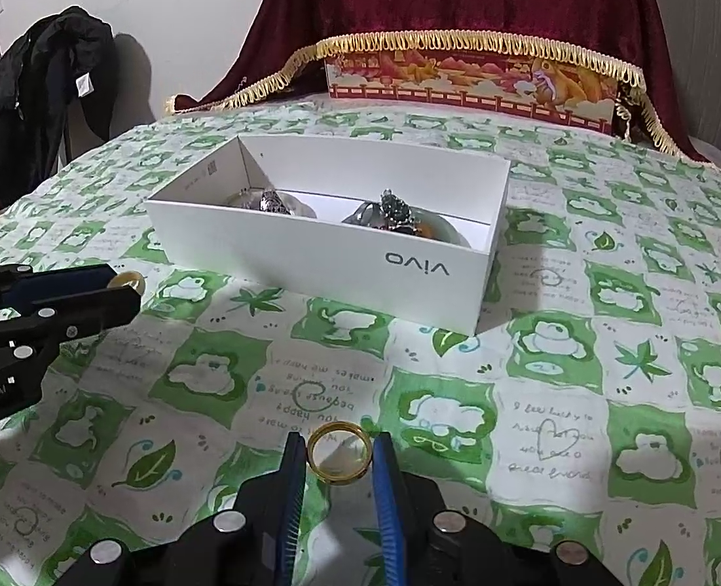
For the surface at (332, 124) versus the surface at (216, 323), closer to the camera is the surface at (216, 323).
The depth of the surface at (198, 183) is nine inches.
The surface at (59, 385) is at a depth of six inches.
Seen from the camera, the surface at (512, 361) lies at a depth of six inches.
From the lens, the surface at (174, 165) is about fourteen inches away.
